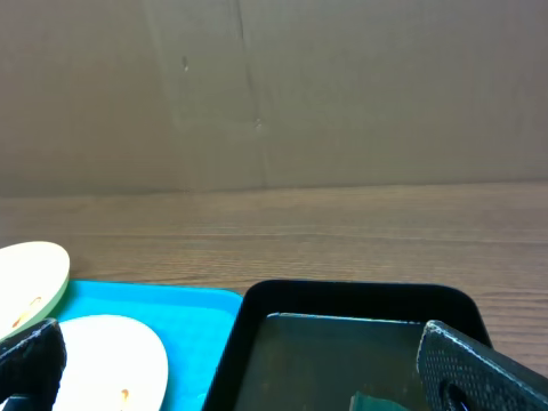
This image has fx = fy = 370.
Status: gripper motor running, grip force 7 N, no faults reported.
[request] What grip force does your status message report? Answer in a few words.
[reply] 7 N
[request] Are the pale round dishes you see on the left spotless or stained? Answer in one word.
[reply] Stained
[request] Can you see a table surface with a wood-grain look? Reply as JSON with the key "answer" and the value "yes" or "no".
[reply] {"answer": "yes"}
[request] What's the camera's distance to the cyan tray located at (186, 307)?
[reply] About 0.387 metres.
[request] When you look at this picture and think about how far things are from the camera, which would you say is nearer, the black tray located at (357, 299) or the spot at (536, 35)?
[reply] The black tray located at (357, 299).
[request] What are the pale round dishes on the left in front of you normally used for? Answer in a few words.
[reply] Serving or holding food
